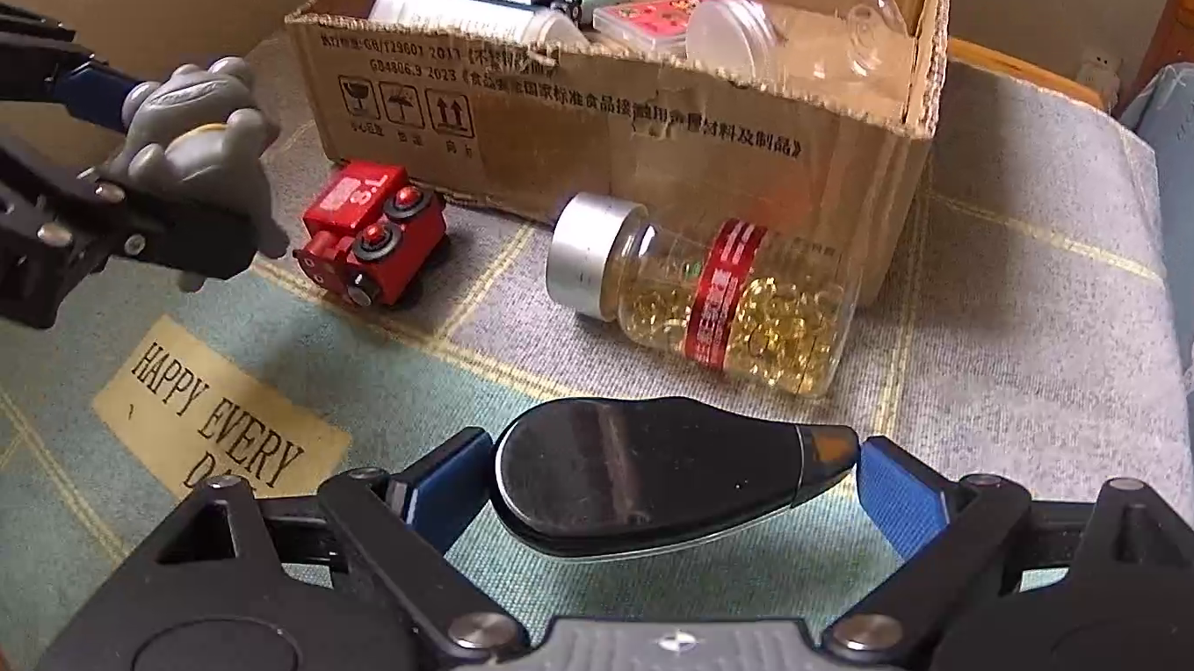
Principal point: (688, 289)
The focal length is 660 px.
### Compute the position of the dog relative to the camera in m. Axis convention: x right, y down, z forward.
(-0.125, -0.043, 0.134)

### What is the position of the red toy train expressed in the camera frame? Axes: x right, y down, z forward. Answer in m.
(-0.102, -0.016, 0.204)

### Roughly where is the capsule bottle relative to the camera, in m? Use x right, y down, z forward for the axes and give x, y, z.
(0.009, 0.001, 0.185)

